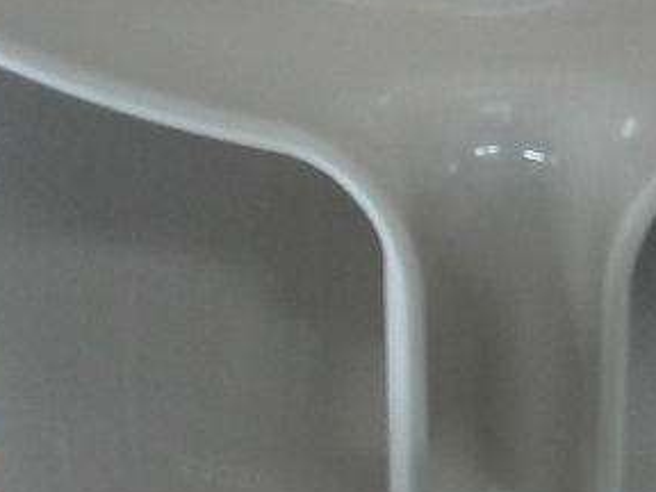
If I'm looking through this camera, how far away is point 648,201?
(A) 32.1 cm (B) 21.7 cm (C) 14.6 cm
C
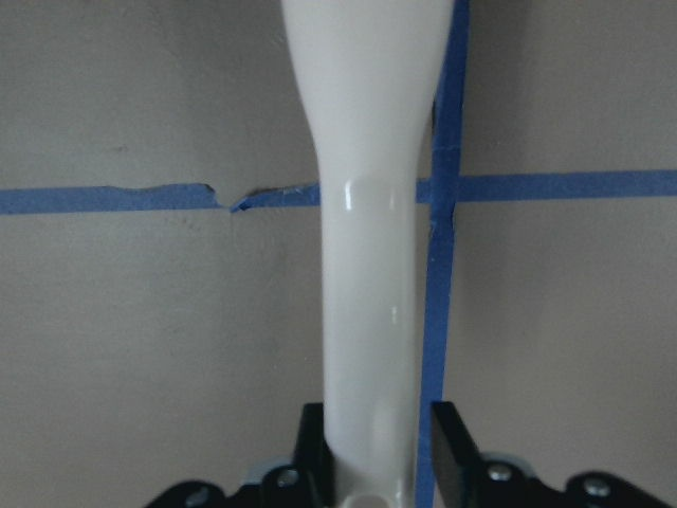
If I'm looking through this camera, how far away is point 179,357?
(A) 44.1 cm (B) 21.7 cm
B
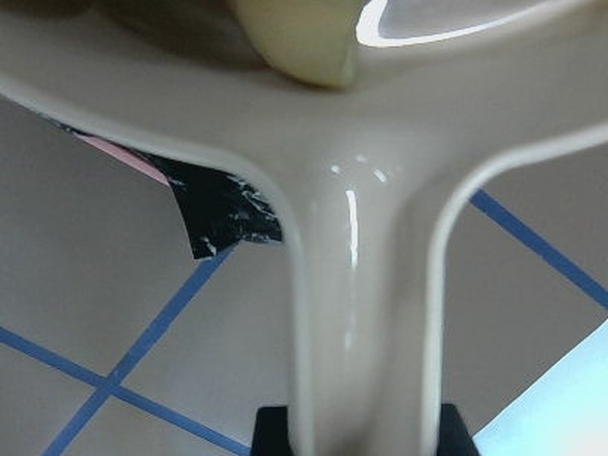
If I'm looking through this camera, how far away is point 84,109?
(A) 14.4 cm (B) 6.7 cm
A
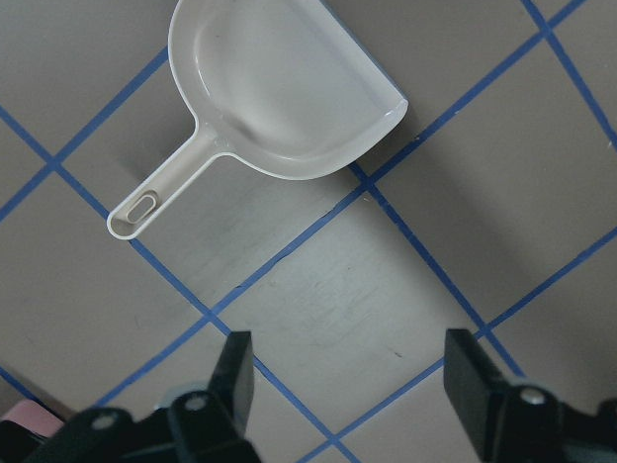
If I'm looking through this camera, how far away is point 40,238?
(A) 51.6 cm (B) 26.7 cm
A
